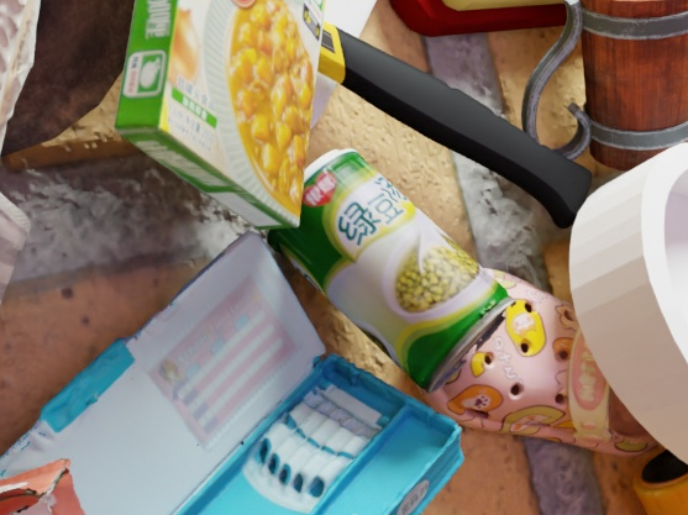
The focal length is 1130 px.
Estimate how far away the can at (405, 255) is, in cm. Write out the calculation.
Endpoints: (305, 171), (484, 342)
True size ~ 12.7 cm
Size in pixels = sqrt((484 - 305)**2 + (342 - 171)**2) = 248 px
Distance from the camera = focal length * true size / size in pixels = 1130 * 12.7 / 248 = 57.9 cm
